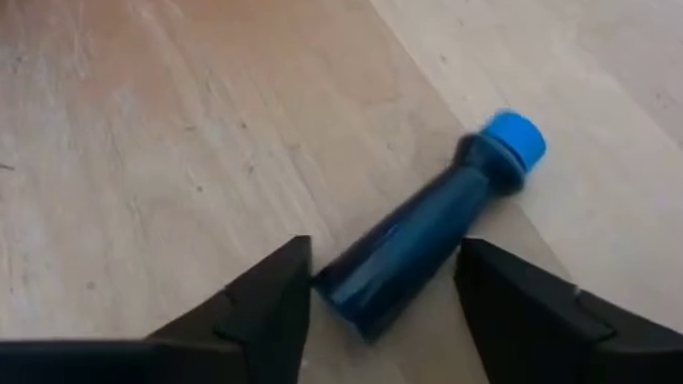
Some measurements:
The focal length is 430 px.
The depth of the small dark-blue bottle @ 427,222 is 9.0 centimeters.
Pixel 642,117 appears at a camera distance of 10.4 centimeters.
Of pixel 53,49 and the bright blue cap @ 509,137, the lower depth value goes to the bright blue cap @ 509,137.
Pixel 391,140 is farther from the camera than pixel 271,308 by 3.8 centimeters.
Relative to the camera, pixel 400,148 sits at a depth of 10.6 centimeters.
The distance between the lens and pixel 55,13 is 12.8 centimeters.
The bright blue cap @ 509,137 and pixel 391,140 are 2.8 centimeters apart.
